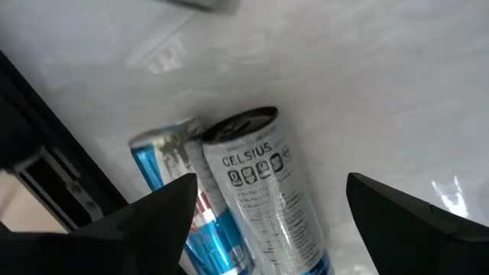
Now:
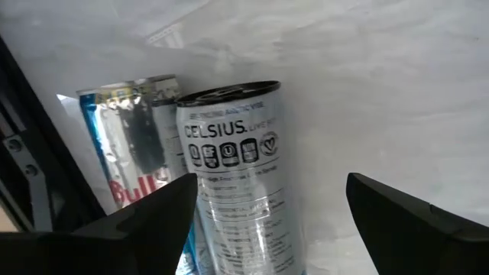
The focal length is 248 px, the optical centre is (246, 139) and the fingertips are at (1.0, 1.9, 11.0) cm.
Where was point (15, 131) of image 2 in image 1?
[73, 178]
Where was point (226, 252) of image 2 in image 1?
[260, 246]
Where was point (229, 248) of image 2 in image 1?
[262, 243]
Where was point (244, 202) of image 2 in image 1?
[266, 207]
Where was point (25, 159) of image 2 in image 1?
[84, 197]
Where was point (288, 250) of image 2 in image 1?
[309, 237]
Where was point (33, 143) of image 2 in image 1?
[87, 185]
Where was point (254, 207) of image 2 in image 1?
[276, 209]
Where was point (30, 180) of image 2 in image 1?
[90, 213]
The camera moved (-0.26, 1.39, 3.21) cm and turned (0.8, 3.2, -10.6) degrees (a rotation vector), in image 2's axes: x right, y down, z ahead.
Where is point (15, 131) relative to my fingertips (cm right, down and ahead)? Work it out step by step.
In image 1: (73, 178)
Lens distortion: small
Corrected for the turn = (73, 178) rotated by (-0.8, -3.2, 10.6) degrees = (47, 148)
Disparity in x = 47 - 15 = 32 px
Pixels from centre = 47 - 246 = -199 px
Depth = (focal length * move right - pixels from centre * move ahead) / disparity = (248 * (-0.26) - (-199) * 3.21) / 32 = (-64.48 - (-638.79)) / 32 = 574.31 / 32 = 17.9 cm
Right of the camera: about -16.9 cm
Down from the camera: about -0.6 cm
From the fingertips = (right, down, depth) - fingertips = (-16.9, -0.6, 17.9) - (1.0, 1.9, 11.0) = (-17.9, -2.5, 6.9) cm
If I closed now, would that point be between the fingertips? no
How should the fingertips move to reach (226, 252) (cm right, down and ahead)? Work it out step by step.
In image 1: (260, 246)
Lens distortion: small
Corrected for the turn = (260, 246) rotated by (-0.8, -3.2, 10.6) degrees = (226, 250)
Disparity in y = 250 - 252 = -2 px, too small to triangulate
Depth by eye: about 12.4 cm
Right of the camera = (x - centre x) * depth / focal length = (226 - 246) * 12.4 / 248 = -1.0 cm
Down from the camera = (y - centre y) * depth / focal length = (252 - 139) * 12.4 / 248 = 5.7 cm
From the fingertips = (right, down, depth) - fingertips = (-1.0, 5.7, 12.4) - (1.0, 1.9, 11.0) = (-2.0, 3.8, 1.4) cm
If I closed now, would that point be between the fingertips? no
